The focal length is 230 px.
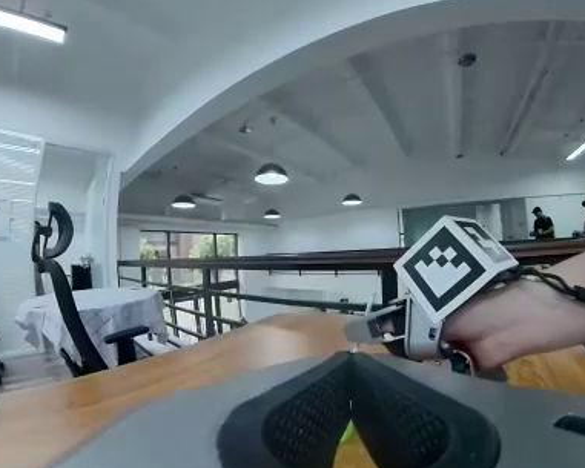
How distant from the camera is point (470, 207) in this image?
5271 millimetres

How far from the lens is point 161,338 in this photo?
155.0 centimetres

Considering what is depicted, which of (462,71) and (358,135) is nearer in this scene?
(462,71)

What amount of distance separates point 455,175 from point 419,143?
1478 millimetres

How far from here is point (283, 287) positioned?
29.503 feet

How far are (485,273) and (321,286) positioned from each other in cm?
824.2

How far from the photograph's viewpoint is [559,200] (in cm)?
353.1

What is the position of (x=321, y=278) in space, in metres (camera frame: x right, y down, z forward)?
(1.000, 1.581, 8.061)

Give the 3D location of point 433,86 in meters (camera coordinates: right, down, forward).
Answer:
(2.221, -2.533, 3.017)

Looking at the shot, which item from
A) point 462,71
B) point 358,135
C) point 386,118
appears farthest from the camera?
point 358,135

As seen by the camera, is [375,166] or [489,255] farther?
[375,166]

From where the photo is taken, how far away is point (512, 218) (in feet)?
15.001

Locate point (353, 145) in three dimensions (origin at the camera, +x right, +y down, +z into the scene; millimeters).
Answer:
(1462, -2249, 5430)

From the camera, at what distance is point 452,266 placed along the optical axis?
0.137m

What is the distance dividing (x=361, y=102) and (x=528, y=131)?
13.110 ft

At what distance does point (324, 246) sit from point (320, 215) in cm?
105.2

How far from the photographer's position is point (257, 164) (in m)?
6.241

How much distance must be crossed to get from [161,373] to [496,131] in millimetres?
6470

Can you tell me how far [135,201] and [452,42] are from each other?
6.833 metres

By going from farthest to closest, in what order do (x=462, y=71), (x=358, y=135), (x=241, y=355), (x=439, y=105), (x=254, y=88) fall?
(x=358, y=135) → (x=439, y=105) → (x=462, y=71) → (x=254, y=88) → (x=241, y=355)

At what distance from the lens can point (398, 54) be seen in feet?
8.301

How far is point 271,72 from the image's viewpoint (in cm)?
136.4

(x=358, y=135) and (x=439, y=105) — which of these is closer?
(x=439, y=105)
